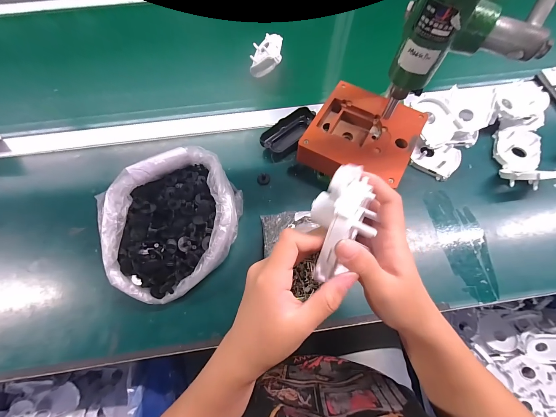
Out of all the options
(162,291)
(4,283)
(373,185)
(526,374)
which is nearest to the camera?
(373,185)

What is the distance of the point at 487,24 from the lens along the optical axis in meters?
0.224

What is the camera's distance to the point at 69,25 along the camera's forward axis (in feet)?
3.714

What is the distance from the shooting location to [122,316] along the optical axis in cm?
34.1

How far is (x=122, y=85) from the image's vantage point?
1.520 meters

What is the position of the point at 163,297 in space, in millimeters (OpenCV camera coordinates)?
(-149, 116, 328)

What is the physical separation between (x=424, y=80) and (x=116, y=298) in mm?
472

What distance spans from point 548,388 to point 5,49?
2111mm

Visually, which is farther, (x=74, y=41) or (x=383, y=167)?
(x=74, y=41)

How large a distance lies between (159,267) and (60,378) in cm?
47.7

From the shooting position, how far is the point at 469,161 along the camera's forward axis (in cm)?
43.5

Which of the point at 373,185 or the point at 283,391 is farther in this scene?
the point at 283,391

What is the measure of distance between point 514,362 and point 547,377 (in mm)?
63

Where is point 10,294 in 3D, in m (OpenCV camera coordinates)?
(-0.370, 0.118, 0.349)

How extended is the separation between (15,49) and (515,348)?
2.017 meters

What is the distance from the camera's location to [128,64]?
1441 mm

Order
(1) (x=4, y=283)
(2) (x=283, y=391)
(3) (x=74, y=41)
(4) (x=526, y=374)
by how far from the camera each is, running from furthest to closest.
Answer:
(3) (x=74, y=41) → (4) (x=526, y=374) → (1) (x=4, y=283) → (2) (x=283, y=391)

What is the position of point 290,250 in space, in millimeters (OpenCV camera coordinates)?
(9, 31, 184)

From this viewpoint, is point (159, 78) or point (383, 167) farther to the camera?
point (159, 78)

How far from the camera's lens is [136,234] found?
34.0 centimetres

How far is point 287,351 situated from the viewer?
189 millimetres

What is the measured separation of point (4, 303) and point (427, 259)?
59.6 centimetres

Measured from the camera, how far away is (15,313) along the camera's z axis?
13.55 inches
